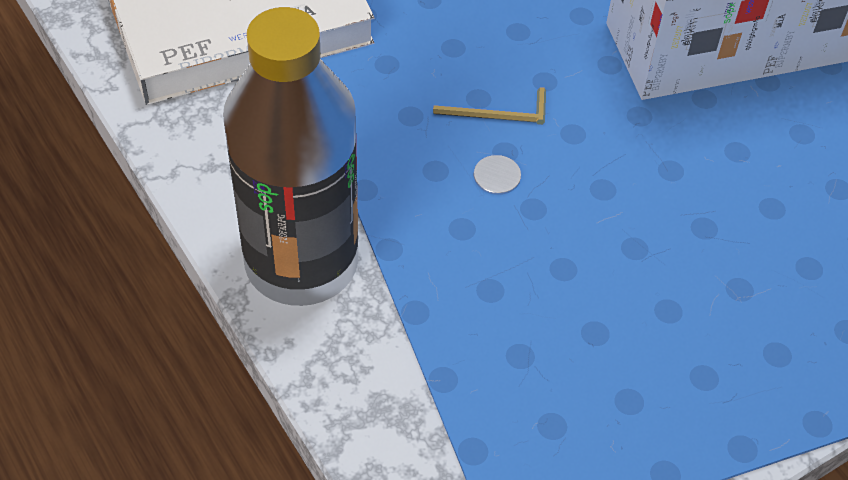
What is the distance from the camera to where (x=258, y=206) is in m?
0.613

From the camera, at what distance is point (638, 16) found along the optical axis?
0.734m

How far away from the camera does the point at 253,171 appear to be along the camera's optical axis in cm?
59.3

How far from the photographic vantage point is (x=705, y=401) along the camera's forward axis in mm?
649

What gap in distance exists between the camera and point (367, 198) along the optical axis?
28.01 inches

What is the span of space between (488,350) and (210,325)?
2.480 ft

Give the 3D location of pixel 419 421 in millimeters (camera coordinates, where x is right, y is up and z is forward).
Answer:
(-2, -86, 641)

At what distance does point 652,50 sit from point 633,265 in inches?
4.69

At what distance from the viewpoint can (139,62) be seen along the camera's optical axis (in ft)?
2.404

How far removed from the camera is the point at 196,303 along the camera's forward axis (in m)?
1.389

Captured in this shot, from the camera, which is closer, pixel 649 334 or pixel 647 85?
pixel 649 334

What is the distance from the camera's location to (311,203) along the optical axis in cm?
60.8

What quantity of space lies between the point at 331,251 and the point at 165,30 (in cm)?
18.5

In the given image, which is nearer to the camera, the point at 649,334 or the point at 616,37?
the point at 649,334

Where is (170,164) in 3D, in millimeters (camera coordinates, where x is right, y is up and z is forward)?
(-135, 40, 724)

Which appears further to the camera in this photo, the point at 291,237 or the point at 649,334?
the point at 649,334

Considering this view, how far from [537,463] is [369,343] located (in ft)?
0.334

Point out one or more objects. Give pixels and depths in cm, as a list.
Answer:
- bottle (293,163): 58.2 cm
